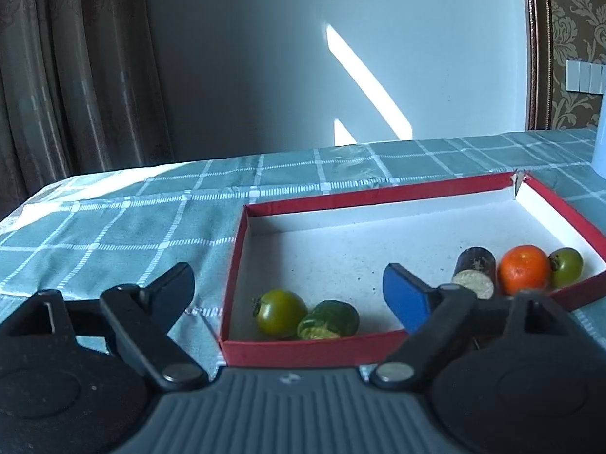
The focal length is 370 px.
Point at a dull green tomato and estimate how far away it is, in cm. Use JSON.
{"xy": [279, 310], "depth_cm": 22.4}
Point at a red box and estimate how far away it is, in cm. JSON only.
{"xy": [328, 246], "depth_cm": 33.5}
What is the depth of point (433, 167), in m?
0.494
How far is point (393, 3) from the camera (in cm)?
94.4
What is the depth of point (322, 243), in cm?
34.3
